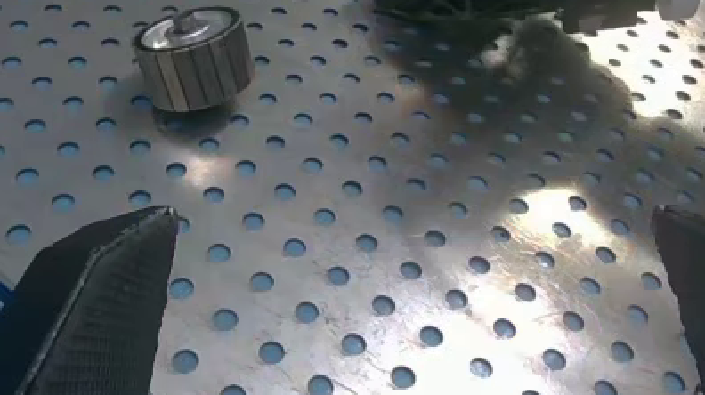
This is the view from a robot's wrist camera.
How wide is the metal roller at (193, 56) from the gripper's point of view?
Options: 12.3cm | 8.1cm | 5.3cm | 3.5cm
3.5cm
